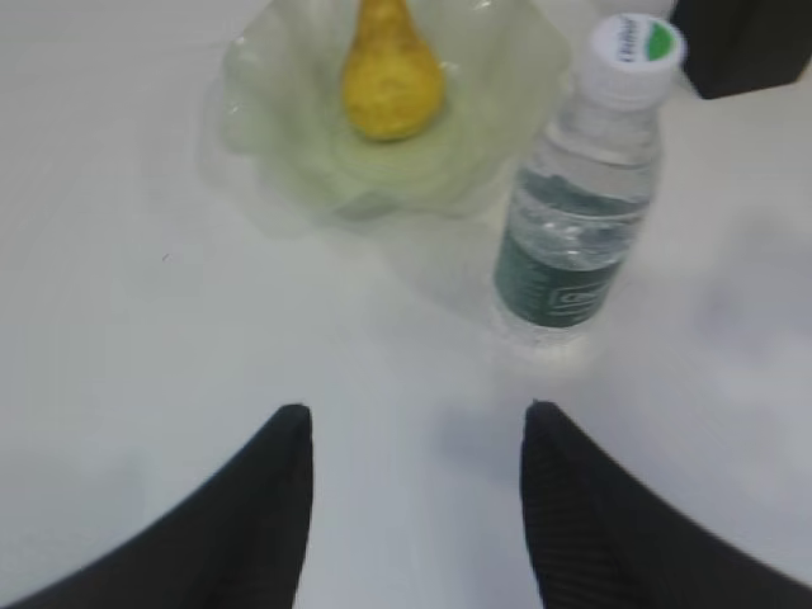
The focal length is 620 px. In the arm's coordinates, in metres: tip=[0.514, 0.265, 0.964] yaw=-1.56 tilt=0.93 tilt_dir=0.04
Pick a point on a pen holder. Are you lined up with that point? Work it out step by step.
Pen holder: at (749, 43)
Spot straight below the gripper: (423, 581)
Offset right in the image ≈ 0.207 m
Offset up in the image ≈ 0.308 m
Image right, in the arm's axes = (cos(yaw), sin(yaw)) = (cos(-1.56), sin(-1.56)) = (0.011, -1.000)
Image up, in the arm's axes = (-sin(yaw), cos(yaw)) = (1.000, 0.011)
Move = offset right * image right + offset up * image up = 0.207 * (0.011, -1.000) + 0.308 * (1.000, 0.011) = (0.310, -0.204) m
Goal = tip + move = (0.514, 0.265) + (0.310, -0.204) = (0.824, 0.061) m
Length of the move = sqrt(0.310^2 + (-0.204)^2) = 0.371 m
Lined up (within 0.02 m)? 0.371 >= 0.02, so no
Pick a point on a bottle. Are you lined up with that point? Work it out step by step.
Bottle: at (577, 216)
Spot straight below the gripper: (423, 581)
Offset right in the image ≈ 0.062 m
Offset up in the image ≈ 0.119 m
Image right, in the arm's axes = (cos(yaw), sin(yaw)) = (cos(-1.56), sin(-1.56)) = (0.011, -1.000)
Image up, in the arm's axes = (-sin(yaw), cos(yaw)) = (1.000, 0.011)
Move = offset right * image right + offset up * image up = 0.062 * (0.011, -1.000) + 0.119 * (1.000, 0.011) = (0.120, -0.061) m
Goal = tip + move = (0.514, 0.265) + (0.120, -0.061) = (0.634, 0.204) m
Length of the move = sqrt(0.120^2 + (-0.061)^2) = 0.135 m
Lined up (within 0.02 m)? 0.135 >= 0.02, so no
